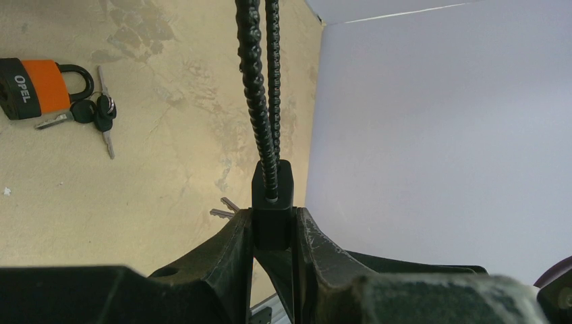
Question: L/R offset to the padlock from the tips?
Answer: Estimate: 19.6 cm left.

Question: Tell me the along-axis distance from the gripper's tips to the padlock.
Answer: Estimated 11.4 cm.

